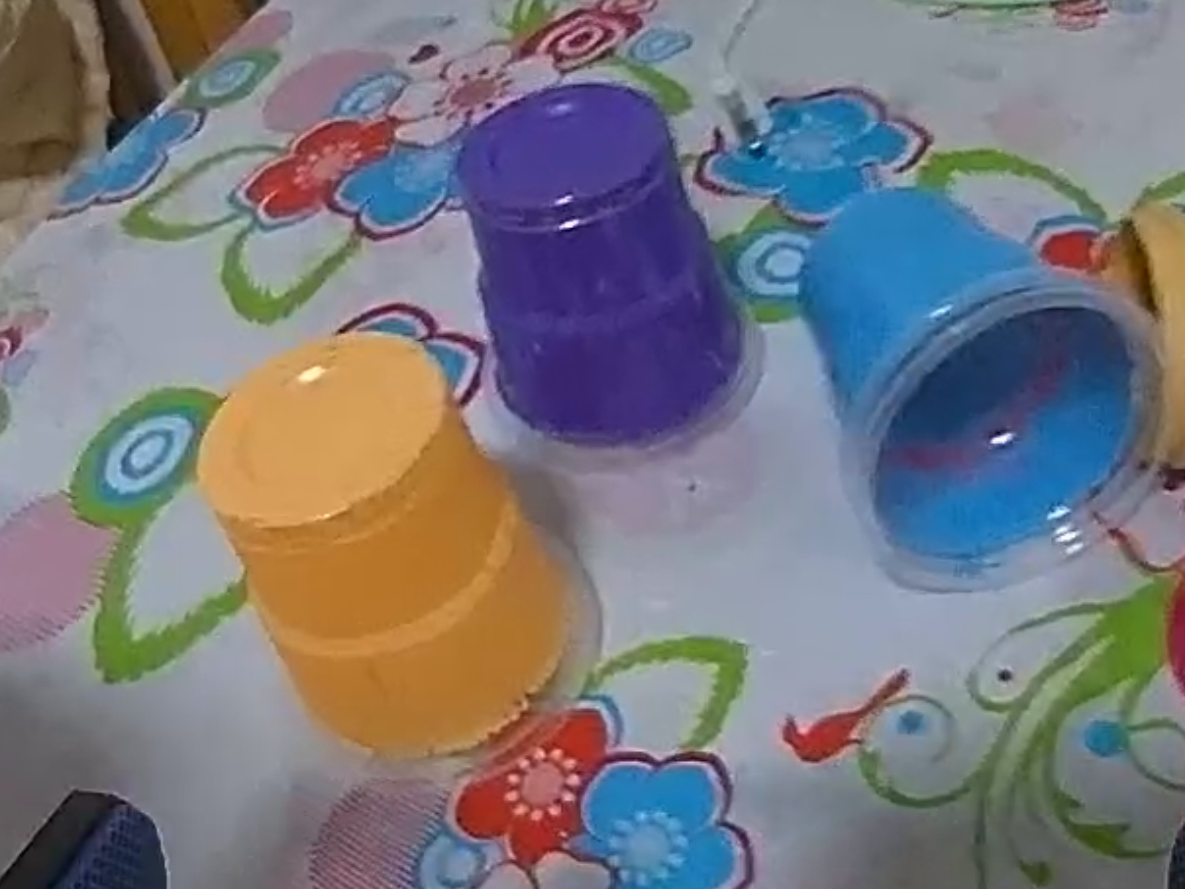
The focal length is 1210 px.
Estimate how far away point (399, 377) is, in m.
0.233
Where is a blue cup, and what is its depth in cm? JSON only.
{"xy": [964, 485], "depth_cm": 28.6}
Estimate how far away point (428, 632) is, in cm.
23.5
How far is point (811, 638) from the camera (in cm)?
27.1
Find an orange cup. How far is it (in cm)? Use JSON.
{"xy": [407, 591], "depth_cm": 22.9}
